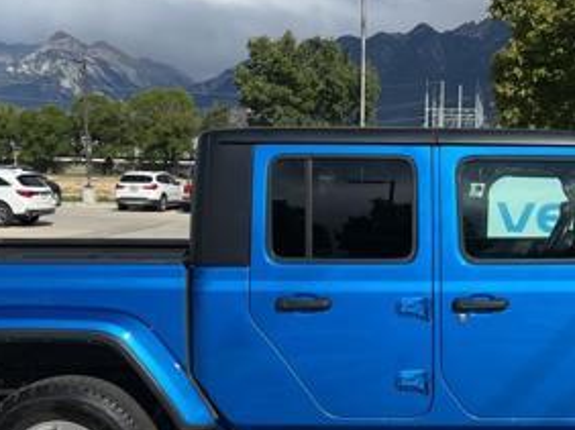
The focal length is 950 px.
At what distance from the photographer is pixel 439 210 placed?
414 cm

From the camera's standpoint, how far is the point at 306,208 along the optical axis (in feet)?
13.9

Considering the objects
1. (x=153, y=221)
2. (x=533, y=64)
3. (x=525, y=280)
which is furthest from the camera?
(x=153, y=221)

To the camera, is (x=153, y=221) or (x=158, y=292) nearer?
(x=158, y=292)

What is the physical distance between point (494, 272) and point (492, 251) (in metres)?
0.12

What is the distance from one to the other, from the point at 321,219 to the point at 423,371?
0.81 m

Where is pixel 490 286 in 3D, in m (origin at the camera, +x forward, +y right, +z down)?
(4.03, 0.87, 0.30)

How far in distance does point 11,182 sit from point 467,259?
23939 millimetres

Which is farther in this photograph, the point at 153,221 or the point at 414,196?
the point at 153,221

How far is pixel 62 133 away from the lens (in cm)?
8170

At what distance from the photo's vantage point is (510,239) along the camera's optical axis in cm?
418

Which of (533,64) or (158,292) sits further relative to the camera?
(533,64)

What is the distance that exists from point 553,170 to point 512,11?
521 inches

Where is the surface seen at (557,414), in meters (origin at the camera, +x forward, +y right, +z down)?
(4.05, 1.19, 0.88)

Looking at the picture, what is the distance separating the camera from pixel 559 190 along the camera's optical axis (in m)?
4.18

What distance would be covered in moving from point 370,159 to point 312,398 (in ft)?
3.55

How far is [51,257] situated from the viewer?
5589mm

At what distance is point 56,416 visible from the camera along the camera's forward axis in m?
4.24

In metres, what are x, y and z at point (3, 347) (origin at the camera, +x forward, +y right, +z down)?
(4.43, -1.26, 0.60)

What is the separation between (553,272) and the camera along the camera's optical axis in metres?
4.04

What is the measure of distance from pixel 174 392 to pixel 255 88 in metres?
76.1

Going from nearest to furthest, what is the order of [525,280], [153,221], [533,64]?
[525,280], [533,64], [153,221]

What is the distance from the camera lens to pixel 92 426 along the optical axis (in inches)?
165
